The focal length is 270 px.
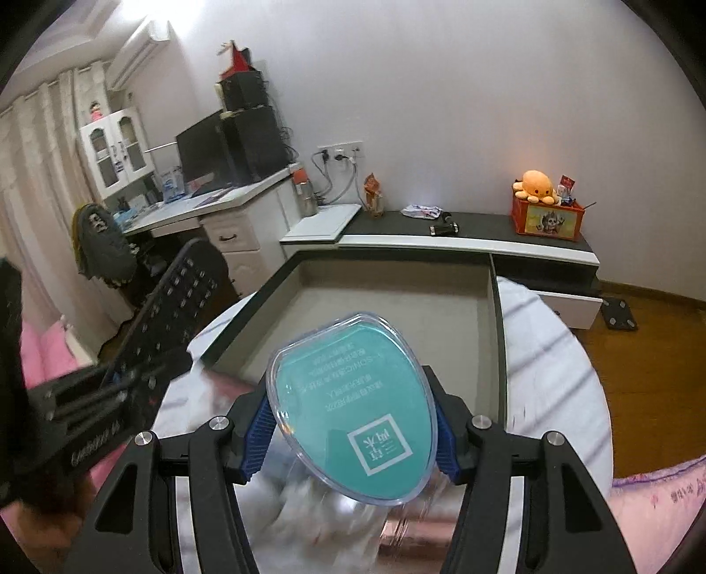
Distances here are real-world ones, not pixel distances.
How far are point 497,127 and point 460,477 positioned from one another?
135.6 cm

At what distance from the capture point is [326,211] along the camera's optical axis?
1.431 m

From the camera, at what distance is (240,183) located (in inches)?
46.11

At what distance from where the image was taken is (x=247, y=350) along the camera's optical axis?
1.011 ft

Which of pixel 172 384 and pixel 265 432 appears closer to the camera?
pixel 265 432

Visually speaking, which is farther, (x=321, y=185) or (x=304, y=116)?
(x=321, y=185)

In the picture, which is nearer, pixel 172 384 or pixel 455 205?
pixel 172 384

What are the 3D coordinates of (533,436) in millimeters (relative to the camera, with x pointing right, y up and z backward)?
(165, -119, -179)

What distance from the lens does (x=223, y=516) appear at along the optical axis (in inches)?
1.65

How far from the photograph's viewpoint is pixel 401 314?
0.330 m

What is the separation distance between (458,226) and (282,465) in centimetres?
118.8

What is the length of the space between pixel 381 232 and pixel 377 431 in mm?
1184

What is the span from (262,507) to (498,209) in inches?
56.73

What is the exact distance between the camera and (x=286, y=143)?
4.284ft

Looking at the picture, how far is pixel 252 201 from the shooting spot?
108.3 cm

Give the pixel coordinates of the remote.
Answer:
(177, 309)

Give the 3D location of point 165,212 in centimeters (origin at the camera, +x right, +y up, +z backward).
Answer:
(-120.2, 59.4, -142.5)

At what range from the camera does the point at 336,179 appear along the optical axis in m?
1.364

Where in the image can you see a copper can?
(419, 543)

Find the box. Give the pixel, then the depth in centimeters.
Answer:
[397,309], 33.8 centimeters
